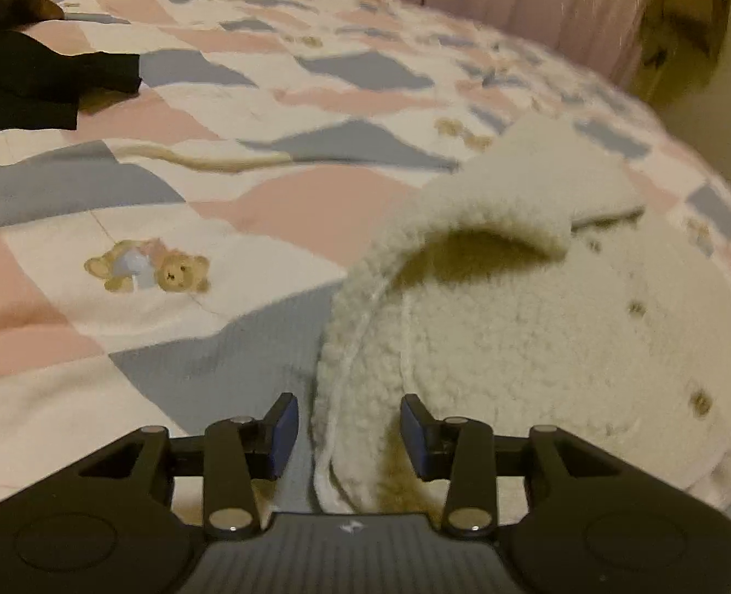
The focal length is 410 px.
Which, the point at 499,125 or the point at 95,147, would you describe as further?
the point at 499,125

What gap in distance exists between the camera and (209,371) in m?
0.187

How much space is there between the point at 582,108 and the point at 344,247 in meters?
0.797

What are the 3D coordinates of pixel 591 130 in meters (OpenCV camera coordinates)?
(0.428, -0.315, 0.637)

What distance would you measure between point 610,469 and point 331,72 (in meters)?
0.560

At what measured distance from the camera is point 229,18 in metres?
0.587

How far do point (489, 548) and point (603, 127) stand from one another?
850 millimetres

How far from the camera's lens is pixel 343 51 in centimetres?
55.5

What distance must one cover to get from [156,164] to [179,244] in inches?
3.87

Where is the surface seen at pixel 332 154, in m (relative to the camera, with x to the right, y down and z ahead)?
(-0.029, -0.127, 0.348)

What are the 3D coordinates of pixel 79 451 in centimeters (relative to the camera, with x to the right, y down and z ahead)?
(-12.8, 6.9, 14.0)

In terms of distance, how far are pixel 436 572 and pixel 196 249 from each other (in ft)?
0.756

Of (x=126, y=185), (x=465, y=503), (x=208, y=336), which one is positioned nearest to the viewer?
(x=465, y=503)

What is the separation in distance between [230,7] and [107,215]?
690mm

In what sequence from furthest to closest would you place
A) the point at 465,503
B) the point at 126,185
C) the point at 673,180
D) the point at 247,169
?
the point at 673,180
the point at 247,169
the point at 126,185
the point at 465,503

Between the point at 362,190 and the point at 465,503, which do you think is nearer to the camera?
the point at 465,503

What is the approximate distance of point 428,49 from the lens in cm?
67.0

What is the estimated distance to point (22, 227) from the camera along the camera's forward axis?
0.193 meters

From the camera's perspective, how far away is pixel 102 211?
0.227m

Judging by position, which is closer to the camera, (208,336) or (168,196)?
(208,336)

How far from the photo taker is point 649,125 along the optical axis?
879 millimetres

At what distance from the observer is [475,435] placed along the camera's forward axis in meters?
0.092

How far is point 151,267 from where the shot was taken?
0.215m
